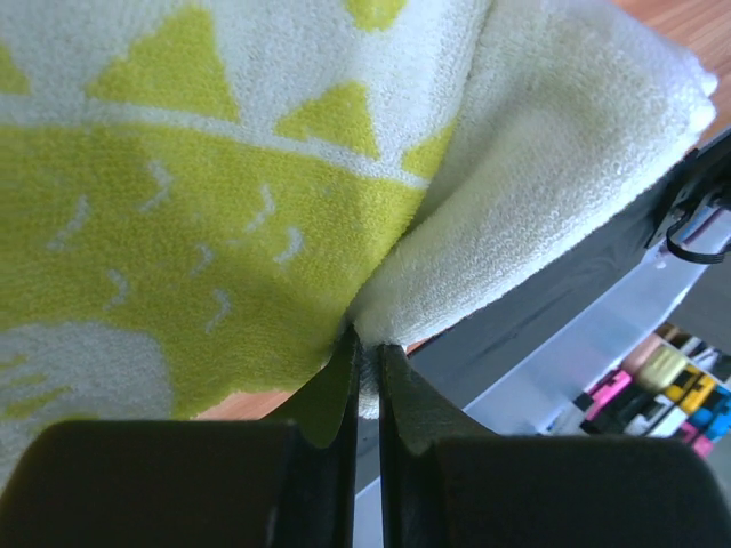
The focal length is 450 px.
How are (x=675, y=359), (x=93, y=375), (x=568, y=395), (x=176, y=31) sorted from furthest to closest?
(x=675, y=359)
(x=568, y=395)
(x=93, y=375)
(x=176, y=31)

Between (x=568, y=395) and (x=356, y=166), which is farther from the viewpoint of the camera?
(x=568, y=395)

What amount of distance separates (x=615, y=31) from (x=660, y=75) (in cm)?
1.3

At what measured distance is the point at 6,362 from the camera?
2.87 inches

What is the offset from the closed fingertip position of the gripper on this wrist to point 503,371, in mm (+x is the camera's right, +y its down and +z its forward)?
(96, 49, 177)

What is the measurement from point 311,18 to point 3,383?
0.263 feet

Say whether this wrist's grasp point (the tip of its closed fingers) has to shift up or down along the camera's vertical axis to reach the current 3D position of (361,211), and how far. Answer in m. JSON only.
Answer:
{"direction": "up", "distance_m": 0.036}

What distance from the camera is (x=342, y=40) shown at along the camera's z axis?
0.253 ft

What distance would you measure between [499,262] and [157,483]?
0.303ft

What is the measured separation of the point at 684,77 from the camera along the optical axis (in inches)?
3.29

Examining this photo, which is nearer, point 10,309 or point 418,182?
point 10,309

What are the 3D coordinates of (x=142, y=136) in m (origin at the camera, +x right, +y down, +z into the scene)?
(-0.035, -0.021, 0.066)

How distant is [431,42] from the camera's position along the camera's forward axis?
0.091m

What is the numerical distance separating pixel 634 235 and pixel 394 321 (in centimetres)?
28.2

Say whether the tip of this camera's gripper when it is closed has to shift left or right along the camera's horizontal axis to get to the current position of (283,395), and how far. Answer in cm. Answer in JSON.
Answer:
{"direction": "left", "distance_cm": 3.1}

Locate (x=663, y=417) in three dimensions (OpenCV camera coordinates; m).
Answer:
(2.089, 1.010, 3.175)

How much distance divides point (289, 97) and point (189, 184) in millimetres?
24

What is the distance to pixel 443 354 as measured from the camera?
24.2cm

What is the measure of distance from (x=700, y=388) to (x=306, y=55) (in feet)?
13.499

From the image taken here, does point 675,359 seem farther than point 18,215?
Yes

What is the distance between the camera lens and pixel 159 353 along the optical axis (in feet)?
0.313

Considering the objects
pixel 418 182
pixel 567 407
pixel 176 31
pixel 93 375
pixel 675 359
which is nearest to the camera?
pixel 176 31

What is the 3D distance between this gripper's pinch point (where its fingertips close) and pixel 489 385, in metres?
0.205

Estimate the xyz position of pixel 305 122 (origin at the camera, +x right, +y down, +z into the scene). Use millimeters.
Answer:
(-13, -29, 85)

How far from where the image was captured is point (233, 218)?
8.9cm

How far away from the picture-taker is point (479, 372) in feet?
0.965

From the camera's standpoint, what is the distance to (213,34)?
0.211ft
